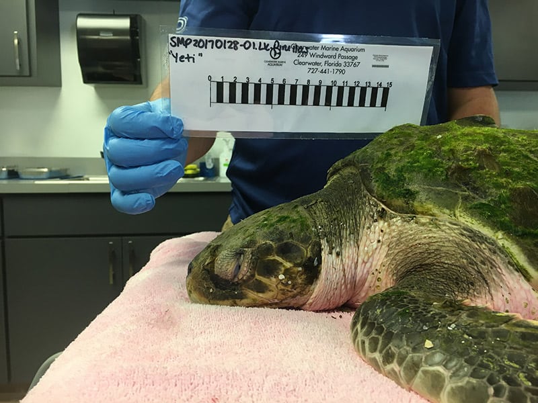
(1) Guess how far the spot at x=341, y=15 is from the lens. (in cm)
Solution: It's 55.6 centimetres away.
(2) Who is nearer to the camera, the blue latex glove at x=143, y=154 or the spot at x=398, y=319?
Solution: The spot at x=398, y=319.
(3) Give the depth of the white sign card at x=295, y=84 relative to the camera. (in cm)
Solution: I'd estimate 48.1 centimetres.
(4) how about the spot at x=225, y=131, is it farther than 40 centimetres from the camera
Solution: Yes
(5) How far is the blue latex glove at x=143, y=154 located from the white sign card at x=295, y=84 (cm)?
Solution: Roughly 14.4 centimetres.
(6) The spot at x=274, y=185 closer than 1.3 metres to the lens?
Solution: Yes
